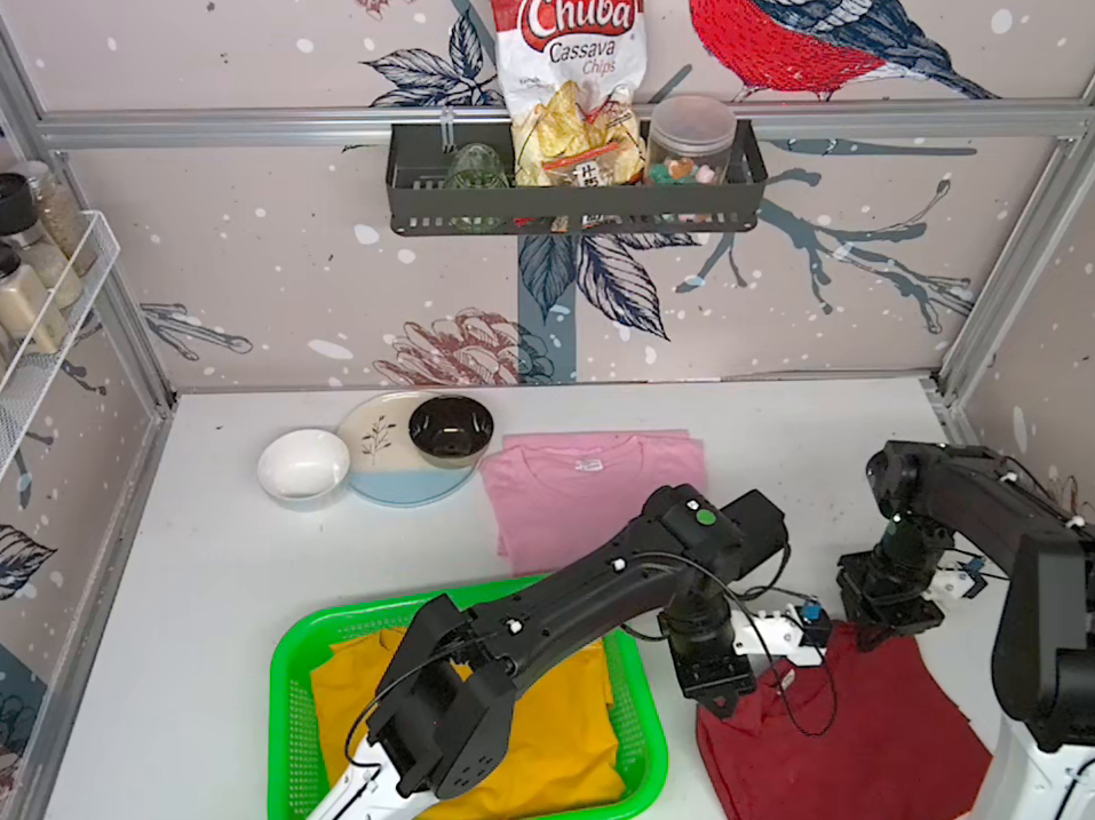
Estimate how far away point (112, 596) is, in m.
1.018
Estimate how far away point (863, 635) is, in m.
0.900
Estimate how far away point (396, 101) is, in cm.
96.9
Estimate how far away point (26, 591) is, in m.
0.961
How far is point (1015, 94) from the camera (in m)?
0.958
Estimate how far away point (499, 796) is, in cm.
83.1
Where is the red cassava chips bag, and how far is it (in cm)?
(570, 40), 80.8 cm
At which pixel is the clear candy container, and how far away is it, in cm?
(693, 135), 83.2 cm
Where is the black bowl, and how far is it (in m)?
(451, 429), 1.146 m
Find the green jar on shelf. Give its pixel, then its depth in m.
(477, 162), 0.920 m
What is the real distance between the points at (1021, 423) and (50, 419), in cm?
125.5
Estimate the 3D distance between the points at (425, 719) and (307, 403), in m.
0.739
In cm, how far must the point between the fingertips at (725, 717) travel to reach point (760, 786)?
8.2
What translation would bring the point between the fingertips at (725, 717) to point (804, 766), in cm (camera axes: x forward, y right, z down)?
3.3, 9.1, 6.2
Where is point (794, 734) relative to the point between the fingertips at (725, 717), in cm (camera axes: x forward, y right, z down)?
6.4, 9.0, 3.9
